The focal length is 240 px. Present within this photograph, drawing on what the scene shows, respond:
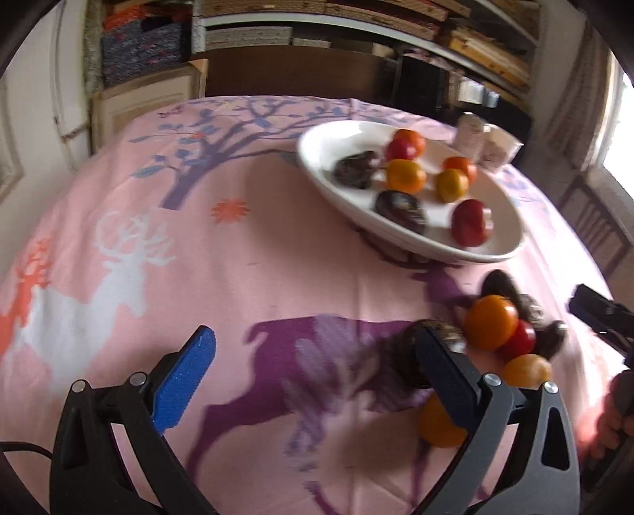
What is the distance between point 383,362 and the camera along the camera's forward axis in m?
0.125

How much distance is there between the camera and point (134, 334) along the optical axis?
113 mm

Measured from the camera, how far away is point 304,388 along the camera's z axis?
113mm

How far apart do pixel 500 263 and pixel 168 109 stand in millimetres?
653

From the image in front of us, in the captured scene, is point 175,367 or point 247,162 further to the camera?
point 247,162

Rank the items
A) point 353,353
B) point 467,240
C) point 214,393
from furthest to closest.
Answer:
point 467,240 > point 353,353 > point 214,393

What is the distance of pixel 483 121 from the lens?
306mm

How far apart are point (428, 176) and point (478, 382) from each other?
266 millimetres

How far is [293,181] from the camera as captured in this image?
0.743ft

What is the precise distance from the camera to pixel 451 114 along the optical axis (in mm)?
1880

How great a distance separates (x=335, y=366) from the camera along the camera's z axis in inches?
4.80

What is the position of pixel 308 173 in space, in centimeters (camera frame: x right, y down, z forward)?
(-0.4, -6.6, 17.6)

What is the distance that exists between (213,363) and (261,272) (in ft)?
0.216

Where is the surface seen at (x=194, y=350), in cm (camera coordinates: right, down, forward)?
(-5.0, 3.7, 8.8)

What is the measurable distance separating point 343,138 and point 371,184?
93 mm

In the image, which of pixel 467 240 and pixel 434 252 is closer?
pixel 434 252

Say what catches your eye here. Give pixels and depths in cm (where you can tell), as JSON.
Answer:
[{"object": "wooden chair", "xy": [594, 226]}, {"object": "white plate", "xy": [325, 166], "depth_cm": 23.5}, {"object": "red plum", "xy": [522, 340]}]

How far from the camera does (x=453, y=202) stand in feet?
0.770
